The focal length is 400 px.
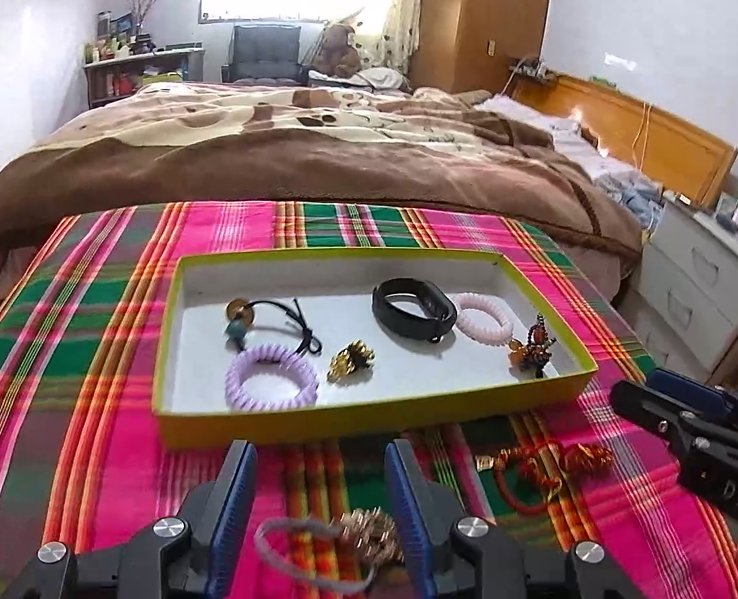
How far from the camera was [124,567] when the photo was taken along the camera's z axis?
0.052 m

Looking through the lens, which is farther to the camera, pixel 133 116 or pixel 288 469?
pixel 133 116

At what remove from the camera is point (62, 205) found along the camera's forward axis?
569 mm

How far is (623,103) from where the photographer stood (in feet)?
4.444

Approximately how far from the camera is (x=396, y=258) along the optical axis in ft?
1.088

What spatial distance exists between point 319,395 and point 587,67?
7.205 feet

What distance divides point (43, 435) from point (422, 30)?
2.964 metres

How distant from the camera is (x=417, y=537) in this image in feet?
0.245

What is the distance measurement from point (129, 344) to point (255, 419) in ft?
0.414

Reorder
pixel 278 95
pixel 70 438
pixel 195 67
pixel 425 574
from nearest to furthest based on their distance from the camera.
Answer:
pixel 425 574, pixel 70 438, pixel 278 95, pixel 195 67

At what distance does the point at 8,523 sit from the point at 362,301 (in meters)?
0.285

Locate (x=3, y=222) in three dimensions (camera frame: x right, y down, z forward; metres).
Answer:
(-0.689, -0.177, 0.526)

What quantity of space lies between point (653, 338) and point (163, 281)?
1.188m

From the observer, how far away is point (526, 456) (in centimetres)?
21.7

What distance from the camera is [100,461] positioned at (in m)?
0.165

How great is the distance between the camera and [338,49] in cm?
232.2

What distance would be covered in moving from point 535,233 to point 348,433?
16.34 inches

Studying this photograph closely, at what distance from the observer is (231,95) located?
4.194ft

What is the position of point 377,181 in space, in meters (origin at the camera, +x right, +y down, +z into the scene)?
(0.020, -0.236, 0.777)

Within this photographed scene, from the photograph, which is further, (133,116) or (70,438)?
(133,116)

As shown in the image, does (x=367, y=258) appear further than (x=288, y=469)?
Yes

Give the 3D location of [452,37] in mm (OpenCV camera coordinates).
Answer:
(517, -1523, 1942)

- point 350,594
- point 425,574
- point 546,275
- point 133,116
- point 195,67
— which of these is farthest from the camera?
point 195,67
